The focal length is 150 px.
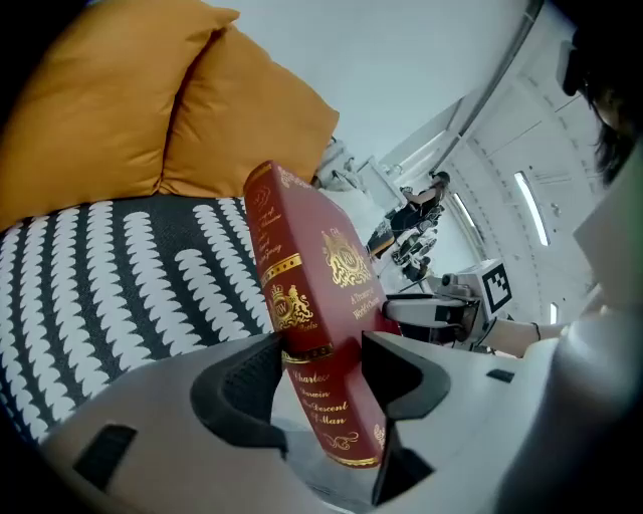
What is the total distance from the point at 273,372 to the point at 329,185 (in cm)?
60.8

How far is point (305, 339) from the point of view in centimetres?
8.4

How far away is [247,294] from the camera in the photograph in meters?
0.244

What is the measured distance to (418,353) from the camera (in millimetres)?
55

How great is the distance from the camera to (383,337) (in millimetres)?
78

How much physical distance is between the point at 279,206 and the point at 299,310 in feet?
0.234

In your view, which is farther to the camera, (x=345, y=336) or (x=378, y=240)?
(x=378, y=240)

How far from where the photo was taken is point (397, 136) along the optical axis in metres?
1.004

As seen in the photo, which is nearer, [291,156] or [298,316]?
[298,316]

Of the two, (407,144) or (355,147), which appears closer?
(355,147)

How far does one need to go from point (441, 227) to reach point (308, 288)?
5800 mm

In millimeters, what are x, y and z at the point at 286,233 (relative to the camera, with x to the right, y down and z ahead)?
(-23, -18, 96)

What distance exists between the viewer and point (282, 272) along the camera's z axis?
0.305ft

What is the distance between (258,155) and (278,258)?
0.337m

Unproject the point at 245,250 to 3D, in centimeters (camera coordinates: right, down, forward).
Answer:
(-15.6, -2.1, 28.7)

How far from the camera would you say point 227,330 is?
19.1cm

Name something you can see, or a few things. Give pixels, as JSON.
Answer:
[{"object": "cushions", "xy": [151, 109]}]

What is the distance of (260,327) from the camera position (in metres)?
0.233
